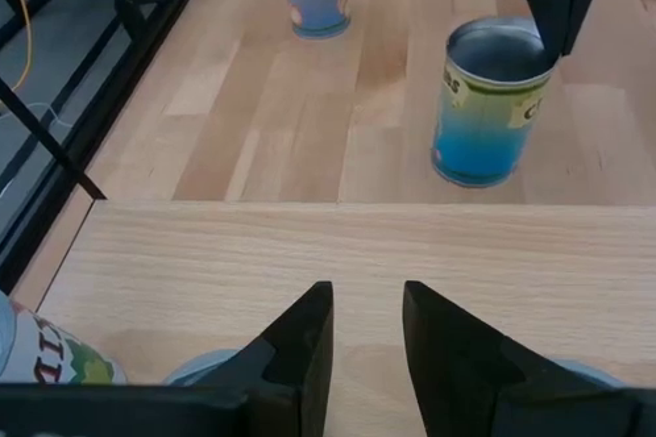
Query: Suppose another picture is butted against this photo's left edge. Is the cylindrical tin near [497, 73] nearer that shared border than the opposite edge?
(1) no (2) yes
Result: 1
Query: Suppose the cylindrical tin near [497, 73] moved straight down the image without any sideways drift. Would it end up in the right half of the frame?
(1) yes (2) no
Result: 1
